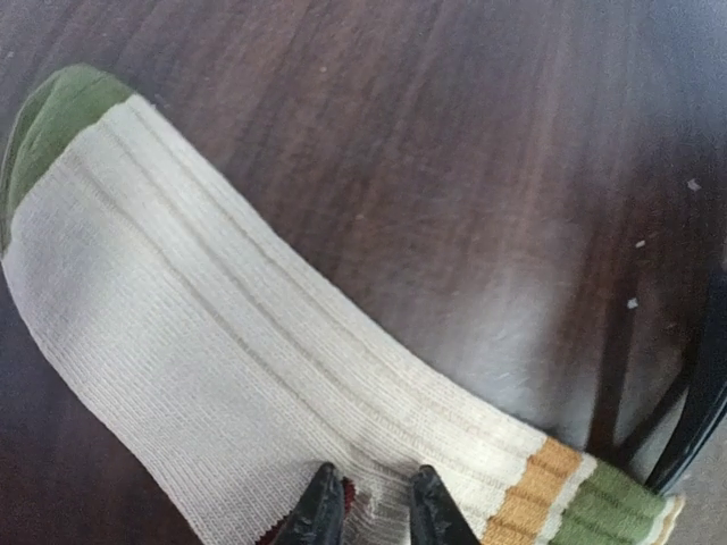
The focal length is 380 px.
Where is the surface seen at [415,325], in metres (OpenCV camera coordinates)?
(0.011, 0.011, 0.099)

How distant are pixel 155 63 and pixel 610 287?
0.529 ft

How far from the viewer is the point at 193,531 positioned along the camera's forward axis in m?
0.09

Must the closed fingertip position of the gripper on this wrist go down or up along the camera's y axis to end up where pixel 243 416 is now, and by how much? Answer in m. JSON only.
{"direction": "up", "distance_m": 0.019}

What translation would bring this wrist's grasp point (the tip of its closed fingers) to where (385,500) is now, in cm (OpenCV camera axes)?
(0.2, 0.6, 0.0)

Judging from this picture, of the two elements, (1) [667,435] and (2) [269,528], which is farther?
(1) [667,435]

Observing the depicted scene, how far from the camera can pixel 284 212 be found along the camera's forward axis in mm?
95

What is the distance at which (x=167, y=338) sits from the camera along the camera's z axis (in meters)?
0.09

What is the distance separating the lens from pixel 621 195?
0.364ft

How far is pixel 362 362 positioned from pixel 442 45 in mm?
98

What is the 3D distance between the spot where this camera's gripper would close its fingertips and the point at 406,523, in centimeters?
1.7

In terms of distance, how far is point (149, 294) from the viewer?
90 millimetres

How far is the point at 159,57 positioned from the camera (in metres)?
0.09

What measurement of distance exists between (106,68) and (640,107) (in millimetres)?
192

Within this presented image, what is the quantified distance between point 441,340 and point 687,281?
4.24 inches

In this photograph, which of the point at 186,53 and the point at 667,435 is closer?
the point at 186,53

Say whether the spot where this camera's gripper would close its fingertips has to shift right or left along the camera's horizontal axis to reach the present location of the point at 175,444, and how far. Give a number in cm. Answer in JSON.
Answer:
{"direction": "left", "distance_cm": 5.4}

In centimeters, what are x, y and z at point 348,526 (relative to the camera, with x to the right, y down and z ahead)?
(-0.7, 6.9, 9.4)

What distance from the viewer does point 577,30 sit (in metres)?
0.11

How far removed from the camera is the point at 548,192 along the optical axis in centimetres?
10.6

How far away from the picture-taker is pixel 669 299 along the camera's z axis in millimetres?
113

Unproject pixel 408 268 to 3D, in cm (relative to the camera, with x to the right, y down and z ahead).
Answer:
(0.9, -0.4, 9.9)

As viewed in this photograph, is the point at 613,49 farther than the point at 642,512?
Yes

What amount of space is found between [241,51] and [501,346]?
11.5cm

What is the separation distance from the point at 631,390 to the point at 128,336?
159 mm
